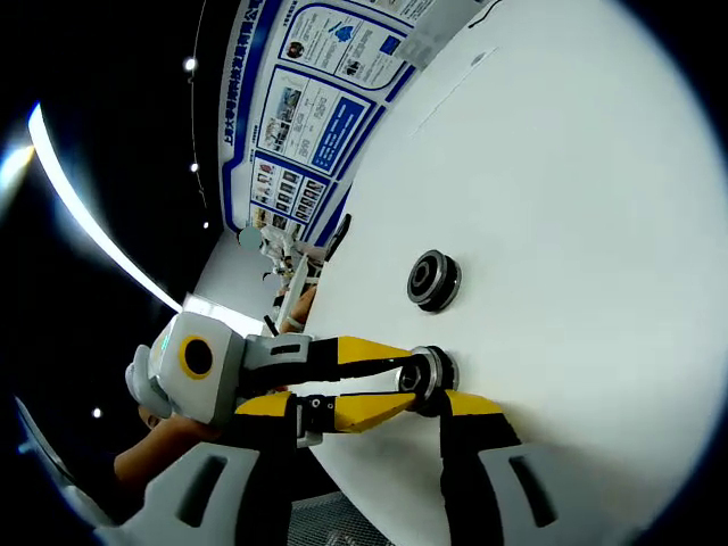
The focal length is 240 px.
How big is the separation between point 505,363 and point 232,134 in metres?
3.283

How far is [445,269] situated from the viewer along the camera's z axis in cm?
15.5

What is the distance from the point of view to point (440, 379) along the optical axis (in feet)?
0.393

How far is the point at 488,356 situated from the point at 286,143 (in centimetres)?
294.0

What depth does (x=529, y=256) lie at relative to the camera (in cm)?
11.1

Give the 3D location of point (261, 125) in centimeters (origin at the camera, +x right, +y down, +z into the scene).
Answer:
(-121.1, -175.5, 209.6)

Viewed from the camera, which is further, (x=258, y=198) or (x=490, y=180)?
(x=258, y=198)

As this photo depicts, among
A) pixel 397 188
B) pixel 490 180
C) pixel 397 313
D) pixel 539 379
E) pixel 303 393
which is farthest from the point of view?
pixel 303 393

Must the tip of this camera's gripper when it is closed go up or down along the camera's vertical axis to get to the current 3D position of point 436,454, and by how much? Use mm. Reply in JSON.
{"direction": "down", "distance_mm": 41}

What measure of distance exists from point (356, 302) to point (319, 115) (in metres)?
2.416

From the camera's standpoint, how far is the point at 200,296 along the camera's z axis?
3.614 meters

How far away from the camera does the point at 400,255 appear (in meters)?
0.268

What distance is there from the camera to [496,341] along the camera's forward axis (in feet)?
0.371

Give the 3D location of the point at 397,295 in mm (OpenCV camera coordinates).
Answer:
(29, 14, 239)

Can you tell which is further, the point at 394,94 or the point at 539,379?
the point at 394,94

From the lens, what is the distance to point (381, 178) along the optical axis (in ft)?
1.675

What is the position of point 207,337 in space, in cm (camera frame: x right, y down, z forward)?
(-10.8, 3.7, 13.2)

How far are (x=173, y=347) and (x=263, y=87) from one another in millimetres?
2669

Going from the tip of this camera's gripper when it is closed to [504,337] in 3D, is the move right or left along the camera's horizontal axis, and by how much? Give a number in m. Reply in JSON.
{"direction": "right", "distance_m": 0.067}

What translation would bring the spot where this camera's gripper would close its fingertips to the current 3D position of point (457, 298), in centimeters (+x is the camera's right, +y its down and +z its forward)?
(5.7, -5.0, 3.1)

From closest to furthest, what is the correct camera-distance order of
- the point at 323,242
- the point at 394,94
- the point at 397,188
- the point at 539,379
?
the point at 539,379
the point at 397,188
the point at 394,94
the point at 323,242

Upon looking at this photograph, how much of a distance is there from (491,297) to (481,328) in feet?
0.062

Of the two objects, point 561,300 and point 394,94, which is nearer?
point 561,300

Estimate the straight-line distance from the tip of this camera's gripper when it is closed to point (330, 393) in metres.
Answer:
0.209

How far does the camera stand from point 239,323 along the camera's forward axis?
3.760m

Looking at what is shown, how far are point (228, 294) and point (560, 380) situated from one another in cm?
459.0

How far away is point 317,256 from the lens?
2.260 m
